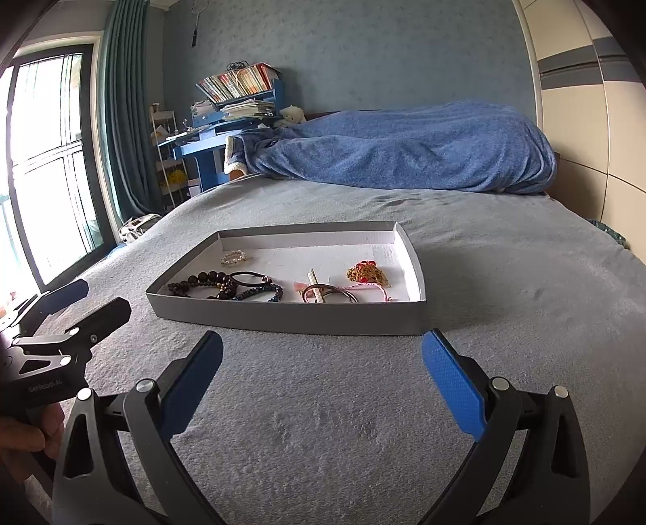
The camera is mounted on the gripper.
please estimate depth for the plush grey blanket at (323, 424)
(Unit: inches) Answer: 5.4 inches
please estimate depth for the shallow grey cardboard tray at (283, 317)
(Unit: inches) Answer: 8.1 inches
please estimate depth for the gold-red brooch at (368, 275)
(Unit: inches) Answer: 10.5 inches
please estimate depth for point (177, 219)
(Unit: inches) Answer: 22.7 inches
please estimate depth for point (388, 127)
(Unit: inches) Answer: 36.3 inches
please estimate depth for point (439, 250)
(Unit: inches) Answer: 13.3 inches
